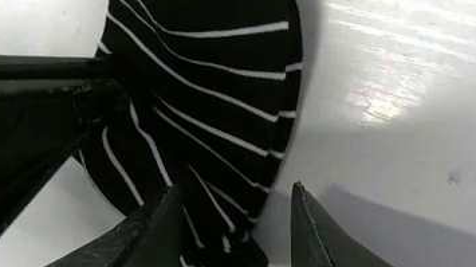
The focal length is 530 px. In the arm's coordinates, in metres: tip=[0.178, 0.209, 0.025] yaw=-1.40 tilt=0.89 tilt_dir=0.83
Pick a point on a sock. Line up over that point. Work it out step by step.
Sock: pixel (203, 35)
Going straight down, the gripper lands at: (263, 190)
Gap right in the picture ≈ -0.018 m
Gap up in the picture ≈ 0.046 m
Picture right, in the arm's axes = (cos(yaw), sin(yaw)) = (cos(-1.40), sin(-1.40)) = (0.170, -0.985)
Picture up, in the arm's axes = (-sin(yaw), cos(yaw)) = (0.985, 0.170)
Move = gap right * picture right + gap up * picture up = -0.018 * (0.170, -0.985) + 0.046 * (0.985, 0.170) = (0.042, 0.026) m
New position = tip + move = (0.178, 0.209) + (0.042, 0.026) = (0.220, 0.235) m
Distance to move = sqrt(0.042^2 + 0.026^2) = 0.049 m
Lined up to begin with (within 0.02 m)? 0.049 >= 0.02, so no
